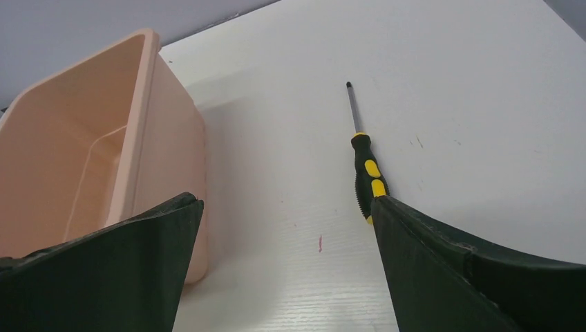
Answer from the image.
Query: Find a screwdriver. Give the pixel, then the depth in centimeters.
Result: <366, 172>, 28.2 centimeters
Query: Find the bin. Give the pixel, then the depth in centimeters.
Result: <175, 131>, 32.5 centimeters
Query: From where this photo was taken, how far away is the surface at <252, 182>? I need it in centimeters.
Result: 35.2
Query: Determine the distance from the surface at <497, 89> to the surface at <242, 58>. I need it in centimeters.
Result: 37.0
